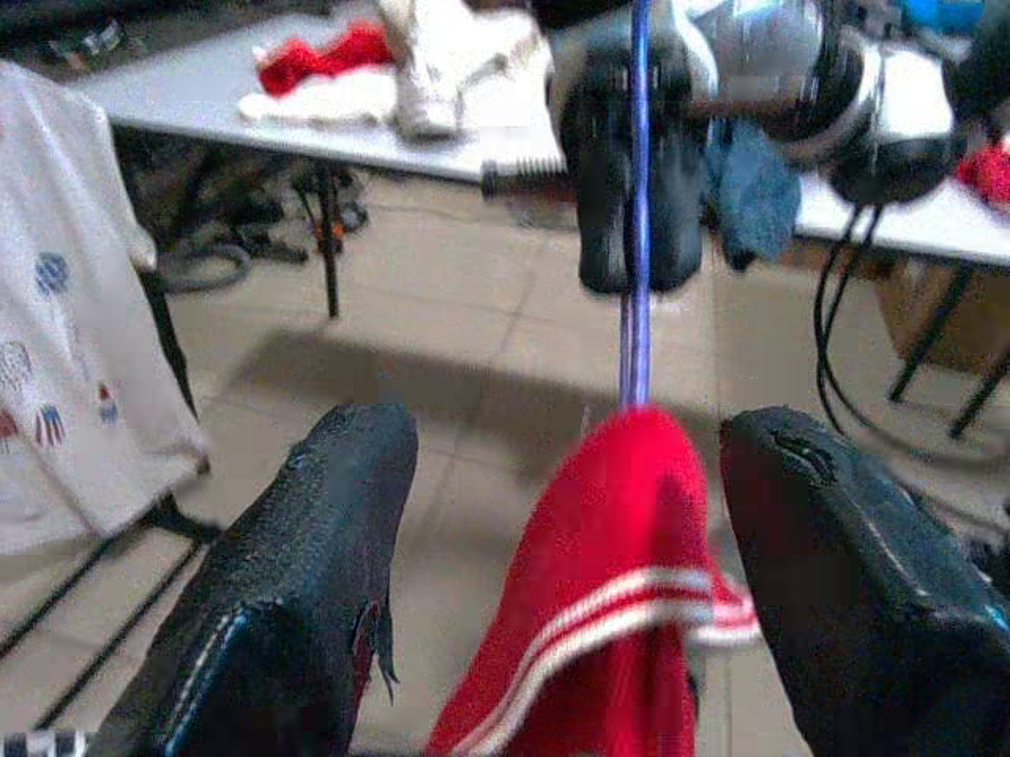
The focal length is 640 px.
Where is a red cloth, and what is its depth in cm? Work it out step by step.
Position in the image: (363, 46)
Edge pixels: (259, 76), (385, 37)
Apparent size = sqrt((385 - 259)^2 + (76 - 37)^2) = 132 px
True size: about 18.4 cm
Depth = focal length * true size / apparent size = 640 * 18.4 / 132 = 89.2 cm
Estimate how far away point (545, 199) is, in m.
0.248
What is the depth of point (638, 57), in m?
0.209
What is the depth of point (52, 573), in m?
1.011
